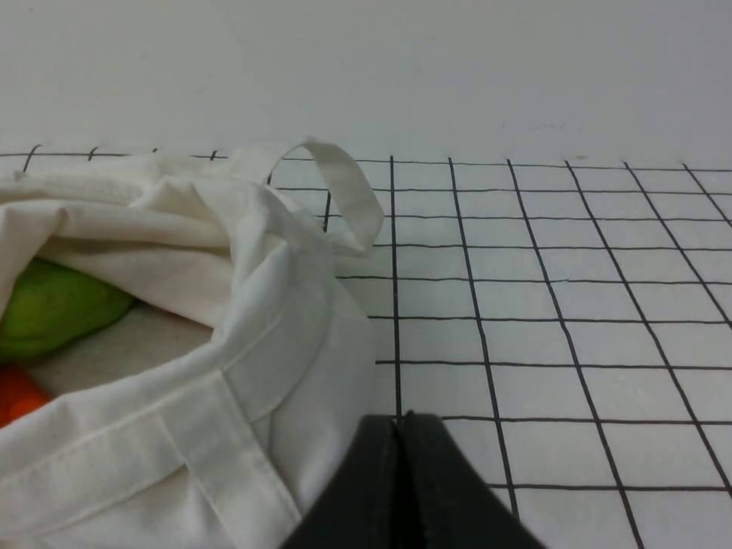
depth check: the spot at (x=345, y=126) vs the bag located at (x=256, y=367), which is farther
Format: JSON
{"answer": "spot at (x=345, y=126)"}

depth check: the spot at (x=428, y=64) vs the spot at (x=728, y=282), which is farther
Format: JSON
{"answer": "spot at (x=428, y=64)"}

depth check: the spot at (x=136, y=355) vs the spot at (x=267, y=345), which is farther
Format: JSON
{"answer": "spot at (x=136, y=355)"}

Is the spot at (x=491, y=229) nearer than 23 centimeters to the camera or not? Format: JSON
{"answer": false}

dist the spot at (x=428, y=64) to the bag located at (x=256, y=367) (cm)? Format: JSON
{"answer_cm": 37.1}

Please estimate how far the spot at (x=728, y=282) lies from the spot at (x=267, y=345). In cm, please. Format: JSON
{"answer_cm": 34.7}

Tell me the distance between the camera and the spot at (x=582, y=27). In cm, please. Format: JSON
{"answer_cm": 52.3}

